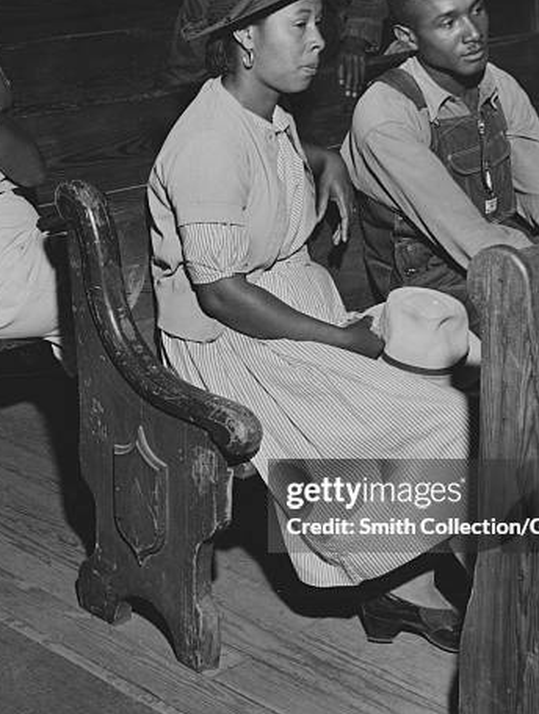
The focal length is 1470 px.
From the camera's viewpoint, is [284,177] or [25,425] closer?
[284,177]

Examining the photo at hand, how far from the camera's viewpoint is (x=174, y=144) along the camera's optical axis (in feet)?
9.62

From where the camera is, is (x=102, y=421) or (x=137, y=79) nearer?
(x=102, y=421)

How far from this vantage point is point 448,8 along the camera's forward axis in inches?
129

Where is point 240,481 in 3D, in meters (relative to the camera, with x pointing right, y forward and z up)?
(-0.07, 3.80, -0.32)

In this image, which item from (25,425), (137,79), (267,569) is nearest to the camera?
(267,569)

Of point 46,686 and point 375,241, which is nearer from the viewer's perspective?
point 46,686

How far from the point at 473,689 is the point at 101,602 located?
100 cm

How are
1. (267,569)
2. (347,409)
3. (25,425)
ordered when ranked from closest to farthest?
1. (347,409)
2. (267,569)
3. (25,425)

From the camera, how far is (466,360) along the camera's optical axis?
3.00 meters

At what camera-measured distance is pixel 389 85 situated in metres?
3.30

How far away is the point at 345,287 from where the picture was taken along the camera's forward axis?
3640 mm

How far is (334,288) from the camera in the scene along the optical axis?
10.4ft

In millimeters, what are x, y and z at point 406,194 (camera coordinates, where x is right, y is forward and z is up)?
(302, 3222, 357)

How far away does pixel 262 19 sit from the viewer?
292 cm

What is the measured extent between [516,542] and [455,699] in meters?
0.61

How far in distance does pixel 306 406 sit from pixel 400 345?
23 cm

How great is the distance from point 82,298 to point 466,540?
91 centimetres

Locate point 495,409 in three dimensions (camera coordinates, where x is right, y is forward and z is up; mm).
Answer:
(361, 2332, -84)

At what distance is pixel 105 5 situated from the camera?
256 inches

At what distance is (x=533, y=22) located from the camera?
20.4 feet

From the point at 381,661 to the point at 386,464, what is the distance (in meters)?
0.46

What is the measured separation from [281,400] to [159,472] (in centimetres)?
28
